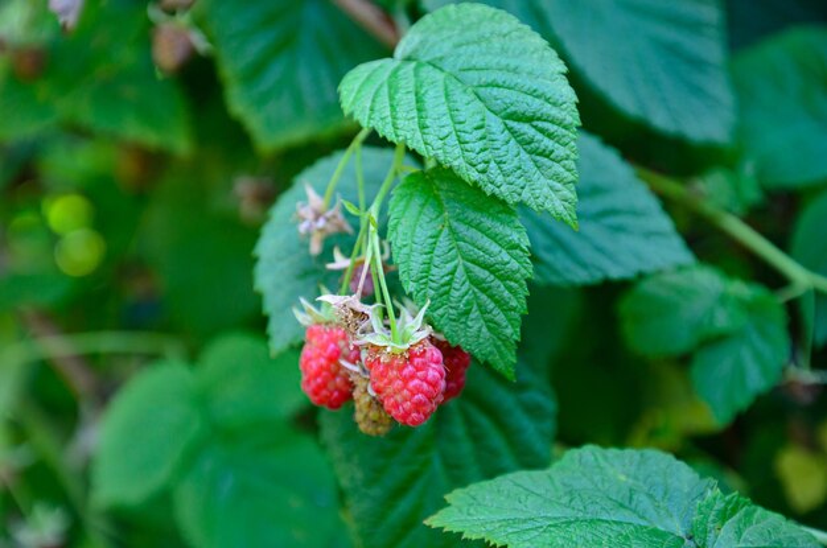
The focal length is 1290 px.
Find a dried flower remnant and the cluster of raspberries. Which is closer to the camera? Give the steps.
Dried flower remnant: at (320, 219), depth ≈ 33.6 cm
Cluster of raspberries: at (379, 374), depth ≈ 29.8 cm
Depths: 29.8 < 33.6
Closer to the camera: cluster of raspberries
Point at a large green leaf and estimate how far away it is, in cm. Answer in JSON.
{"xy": [463, 263], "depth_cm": 30.4}
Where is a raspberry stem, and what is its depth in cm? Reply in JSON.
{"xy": [375, 238], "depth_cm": 30.7}
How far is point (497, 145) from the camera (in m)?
0.30
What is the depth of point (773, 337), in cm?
40.9
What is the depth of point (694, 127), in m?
0.43
